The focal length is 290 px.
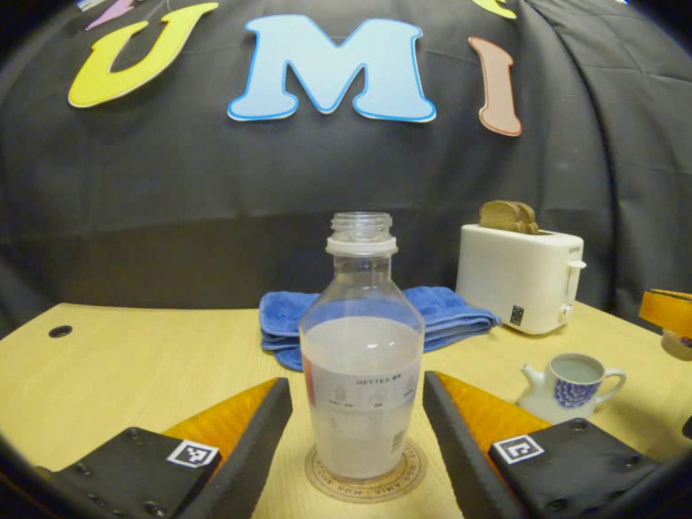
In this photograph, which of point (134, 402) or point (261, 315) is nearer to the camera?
point (134, 402)

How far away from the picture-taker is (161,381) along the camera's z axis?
0.853 feet

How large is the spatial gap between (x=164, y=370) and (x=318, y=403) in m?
0.278

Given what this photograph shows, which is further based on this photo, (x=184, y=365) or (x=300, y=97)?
(x=300, y=97)

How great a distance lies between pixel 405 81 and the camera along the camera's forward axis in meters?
0.468

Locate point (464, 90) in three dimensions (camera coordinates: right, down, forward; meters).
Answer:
(0.261, -0.423, 0.482)

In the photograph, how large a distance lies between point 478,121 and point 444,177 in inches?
7.18

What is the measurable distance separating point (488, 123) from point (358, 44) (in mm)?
344

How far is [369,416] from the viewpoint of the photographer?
122 mm

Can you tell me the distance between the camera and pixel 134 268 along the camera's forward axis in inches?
18.61

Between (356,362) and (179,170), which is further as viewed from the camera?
(179,170)

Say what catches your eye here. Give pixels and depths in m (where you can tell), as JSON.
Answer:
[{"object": "round coaster", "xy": [401, 478]}, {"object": "white-and-blue teapot", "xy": [570, 385]}, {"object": "folded blue towel", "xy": [441, 310], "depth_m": 0.423}, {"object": "small pale lid", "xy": [676, 346]}, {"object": "white toaster", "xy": [521, 274], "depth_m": 0.361}, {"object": "wooden table", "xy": [135, 358], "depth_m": 0.294}]

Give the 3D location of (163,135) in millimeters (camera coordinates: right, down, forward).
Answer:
(-361, -278, 424)

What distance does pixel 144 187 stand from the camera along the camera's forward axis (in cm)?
44.2

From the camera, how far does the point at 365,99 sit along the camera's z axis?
18.43 inches

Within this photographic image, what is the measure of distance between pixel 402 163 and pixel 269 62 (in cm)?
36.4

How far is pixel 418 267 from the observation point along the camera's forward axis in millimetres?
564

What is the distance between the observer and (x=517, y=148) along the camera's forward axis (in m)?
0.528
